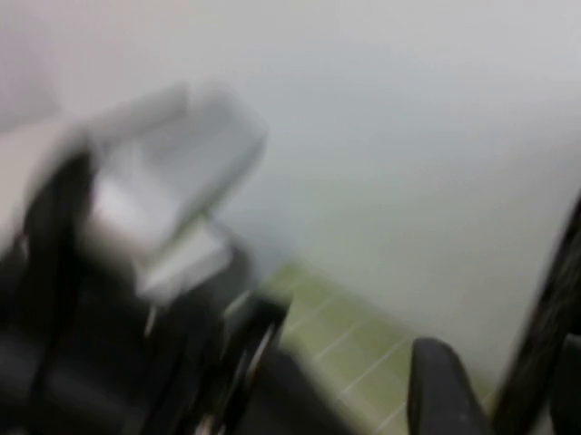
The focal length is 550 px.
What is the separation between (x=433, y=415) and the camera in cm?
8.4

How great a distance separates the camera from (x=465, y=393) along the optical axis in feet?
0.297

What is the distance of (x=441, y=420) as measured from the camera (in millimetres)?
82

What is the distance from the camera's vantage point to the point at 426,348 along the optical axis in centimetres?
10.9
